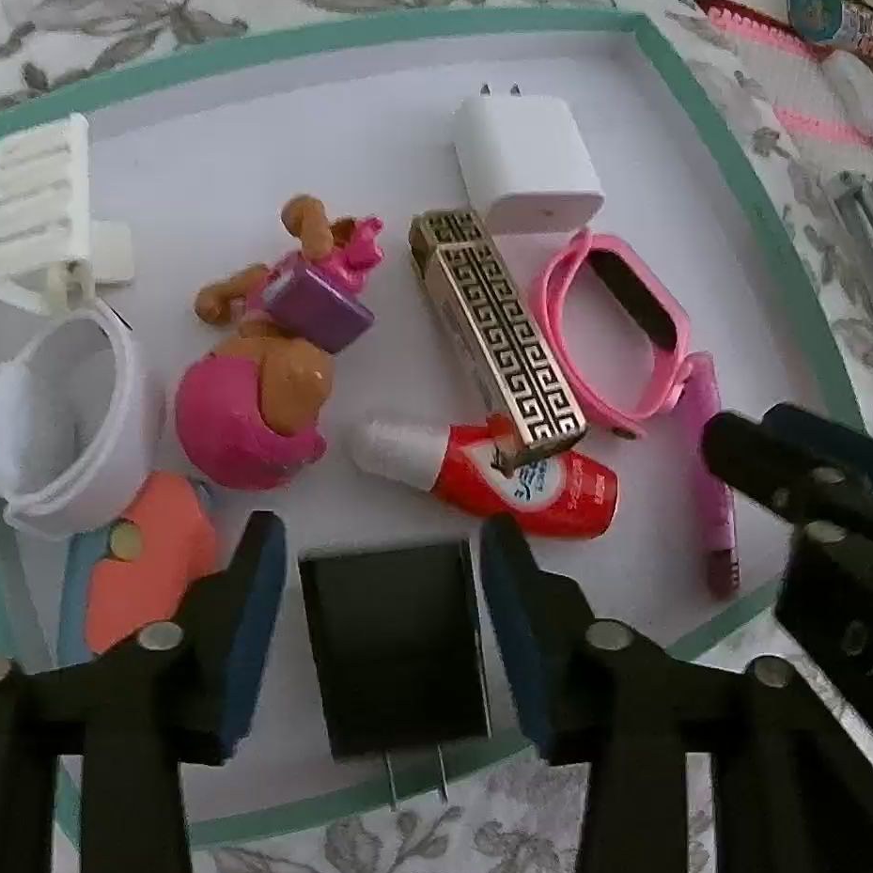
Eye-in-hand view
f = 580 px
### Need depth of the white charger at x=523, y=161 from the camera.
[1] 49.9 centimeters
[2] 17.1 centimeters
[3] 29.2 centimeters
2

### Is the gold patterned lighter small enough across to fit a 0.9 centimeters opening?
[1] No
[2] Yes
1

